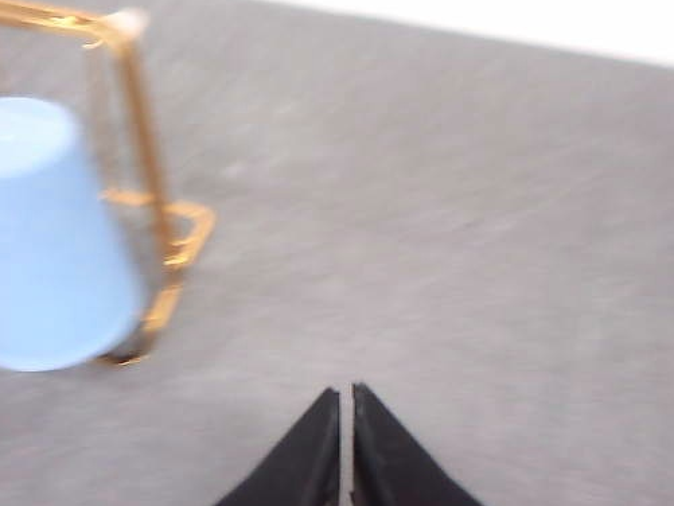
1. Straight-line distance, point (226, 304) to point (6, 404), in millimeters?
129 mm
2. Straight-line distance, point (646, 59) to point (285, 148), in millimeters?
392 mm
3. Straight-line distance, point (421, 416) to point (347, 214), in millimeters?
164 mm
4. what is distance of point (285, 148) to the camera
Use millimeters.
489 mm
5. Is point (6, 404) or is point (347, 214) the farther one from the camera?
point (347, 214)
6. Is the camera more than 230 mm away from point (226, 304)? Yes or no?
yes
